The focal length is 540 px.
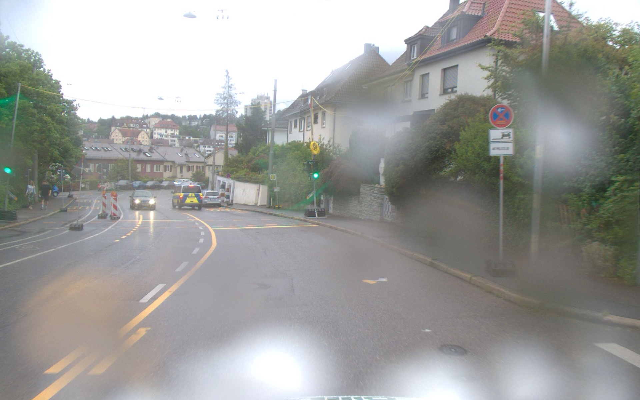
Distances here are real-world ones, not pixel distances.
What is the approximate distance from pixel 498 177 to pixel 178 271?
9.04m

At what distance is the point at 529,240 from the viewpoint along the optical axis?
12.5 metres

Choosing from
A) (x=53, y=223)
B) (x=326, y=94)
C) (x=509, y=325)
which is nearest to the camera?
(x=509, y=325)

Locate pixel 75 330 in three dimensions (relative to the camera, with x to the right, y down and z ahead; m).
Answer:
(-2.81, 1.44, 6.05)

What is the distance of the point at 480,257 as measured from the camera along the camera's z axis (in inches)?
459

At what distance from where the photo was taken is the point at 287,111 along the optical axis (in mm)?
75727

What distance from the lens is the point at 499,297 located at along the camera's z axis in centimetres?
788

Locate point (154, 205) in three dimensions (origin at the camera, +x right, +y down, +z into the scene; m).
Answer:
(-13.42, 0.64, 42.18)

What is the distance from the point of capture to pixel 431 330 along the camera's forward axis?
614 cm

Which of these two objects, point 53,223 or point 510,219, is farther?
point 53,223

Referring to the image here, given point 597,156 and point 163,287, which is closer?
point 163,287

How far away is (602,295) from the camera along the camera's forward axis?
291 inches

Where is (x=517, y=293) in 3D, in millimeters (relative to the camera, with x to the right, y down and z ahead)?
(2727, 1309, 7623)

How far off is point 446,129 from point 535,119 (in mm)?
4636

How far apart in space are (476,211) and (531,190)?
3.19 m

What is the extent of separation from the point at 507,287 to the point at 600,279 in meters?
2.02

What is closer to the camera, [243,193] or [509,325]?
[509,325]

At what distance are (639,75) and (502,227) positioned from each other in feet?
16.7

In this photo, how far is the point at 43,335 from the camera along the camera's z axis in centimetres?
582

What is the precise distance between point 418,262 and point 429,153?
685cm

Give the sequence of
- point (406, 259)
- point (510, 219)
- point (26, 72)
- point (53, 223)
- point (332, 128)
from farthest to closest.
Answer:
point (332, 128) → point (26, 72) → point (53, 223) → point (510, 219) → point (406, 259)

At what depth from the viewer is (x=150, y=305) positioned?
736cm

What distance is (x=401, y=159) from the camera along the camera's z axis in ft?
64.2
